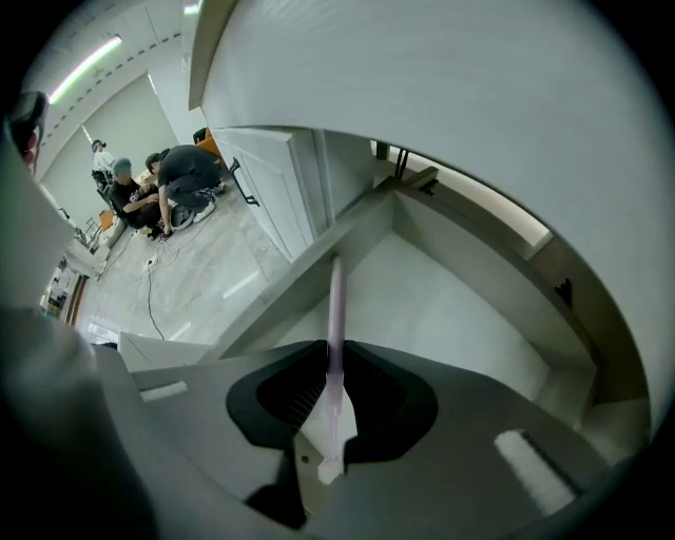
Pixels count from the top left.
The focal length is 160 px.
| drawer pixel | [455, 306] |
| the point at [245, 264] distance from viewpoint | 792 mm |
